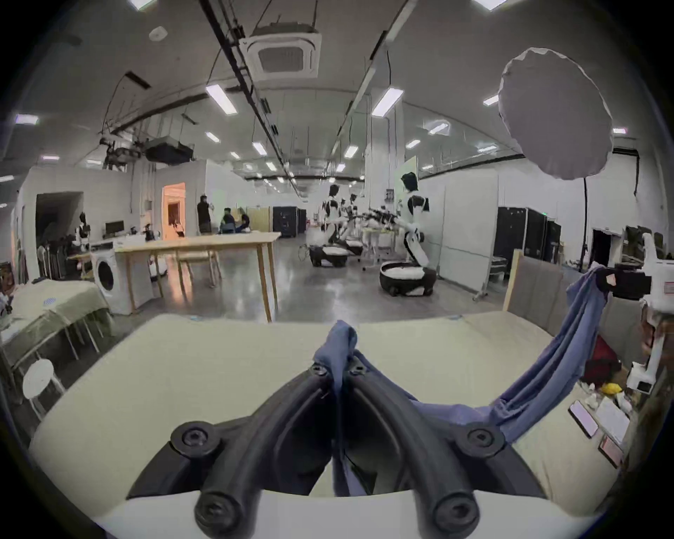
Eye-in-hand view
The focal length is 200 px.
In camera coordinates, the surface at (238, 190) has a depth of 6.91 metres.
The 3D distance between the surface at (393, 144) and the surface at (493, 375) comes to 6.22 metres.
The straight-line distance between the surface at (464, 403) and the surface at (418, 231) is 2.10 metres.
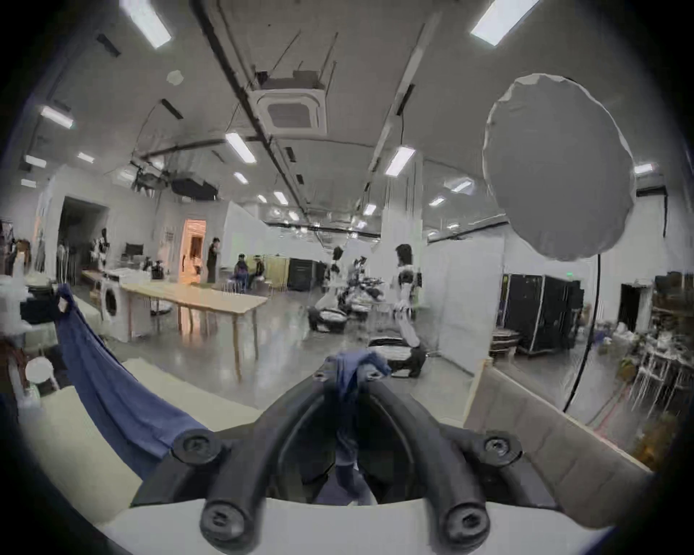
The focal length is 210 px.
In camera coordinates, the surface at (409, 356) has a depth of 2.12 metres.
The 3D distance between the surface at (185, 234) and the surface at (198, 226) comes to 0.76 metres.
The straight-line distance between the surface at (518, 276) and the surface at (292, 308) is 5.30 metres.
